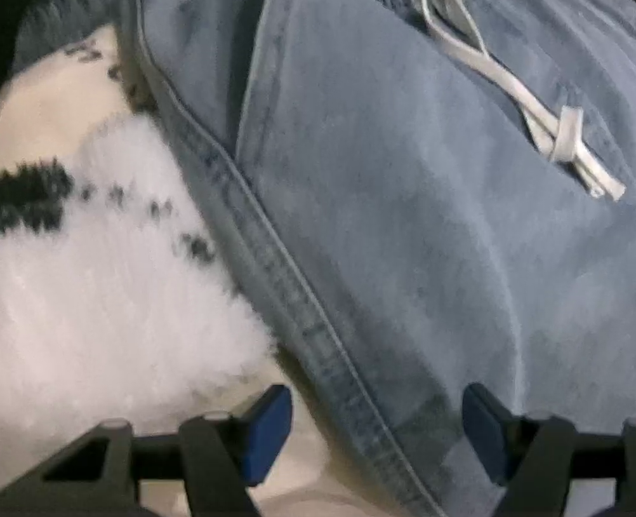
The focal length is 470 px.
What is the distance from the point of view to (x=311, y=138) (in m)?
0.175

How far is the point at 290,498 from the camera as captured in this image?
0.166 meters

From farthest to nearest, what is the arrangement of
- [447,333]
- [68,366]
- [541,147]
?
[541,147] → [447,333] → [68,366]

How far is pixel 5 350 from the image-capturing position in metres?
0.126

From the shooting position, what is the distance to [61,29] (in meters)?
0.234

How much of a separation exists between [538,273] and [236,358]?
6.14 inches

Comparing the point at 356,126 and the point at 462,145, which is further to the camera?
the point at 462,145

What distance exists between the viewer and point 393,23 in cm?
20.6

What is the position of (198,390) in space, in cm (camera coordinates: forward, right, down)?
(15.5, -4.2, 4.4)

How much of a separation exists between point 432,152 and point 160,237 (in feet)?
0.371

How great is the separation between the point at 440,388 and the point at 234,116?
0.427 ft

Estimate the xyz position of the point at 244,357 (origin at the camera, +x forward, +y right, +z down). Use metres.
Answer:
(0.166, -0.027, 0.035)

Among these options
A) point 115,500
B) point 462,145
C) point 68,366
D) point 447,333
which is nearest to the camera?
point 115,500

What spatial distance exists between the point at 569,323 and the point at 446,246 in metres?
0.094

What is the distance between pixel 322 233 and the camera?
0.568 ft

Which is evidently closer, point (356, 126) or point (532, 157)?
point (356, 126)

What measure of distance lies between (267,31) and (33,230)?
11.7 cm

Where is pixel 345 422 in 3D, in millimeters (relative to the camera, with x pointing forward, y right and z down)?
(167, 9, 60)

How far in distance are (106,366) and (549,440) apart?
0.427 ft

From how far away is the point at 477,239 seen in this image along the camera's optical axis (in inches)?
7.39

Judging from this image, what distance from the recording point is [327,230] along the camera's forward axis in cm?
17.3

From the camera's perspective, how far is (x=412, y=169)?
184mm

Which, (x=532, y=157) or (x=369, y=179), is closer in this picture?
(x=369, y=179)
